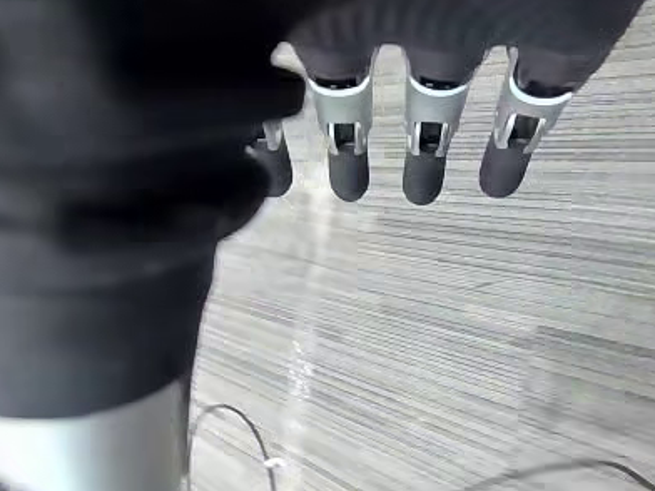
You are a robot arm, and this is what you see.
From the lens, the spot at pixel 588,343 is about 534 mm away.
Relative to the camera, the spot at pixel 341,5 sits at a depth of 63 mm.
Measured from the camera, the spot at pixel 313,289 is 810 mm away.
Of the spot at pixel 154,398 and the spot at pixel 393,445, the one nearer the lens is the spot at pixel 154,398.
